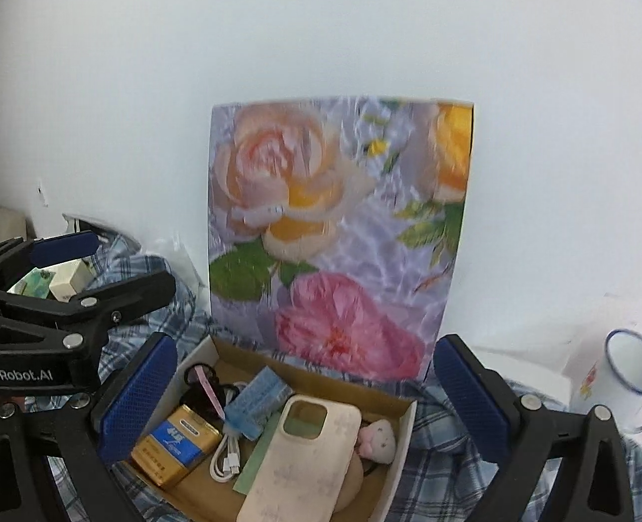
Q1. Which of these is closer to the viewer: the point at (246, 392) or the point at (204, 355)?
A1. the point at (246, 392)

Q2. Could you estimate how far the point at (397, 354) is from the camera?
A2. 312 millimetres

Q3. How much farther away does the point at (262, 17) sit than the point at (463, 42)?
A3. 52 millimetres

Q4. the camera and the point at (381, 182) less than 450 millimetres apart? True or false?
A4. true

